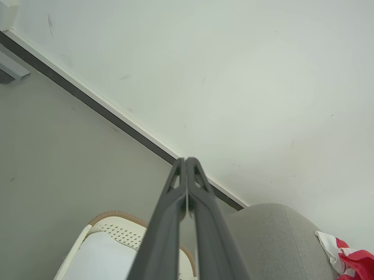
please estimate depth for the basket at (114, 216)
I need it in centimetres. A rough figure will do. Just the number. 39
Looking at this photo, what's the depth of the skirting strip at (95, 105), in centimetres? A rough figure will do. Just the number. 72
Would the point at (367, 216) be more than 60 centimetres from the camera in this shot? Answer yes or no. yes
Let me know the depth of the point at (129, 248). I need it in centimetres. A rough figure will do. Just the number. 47
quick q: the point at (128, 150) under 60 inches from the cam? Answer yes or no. yes
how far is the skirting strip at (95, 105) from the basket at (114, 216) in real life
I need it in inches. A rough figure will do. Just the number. 19
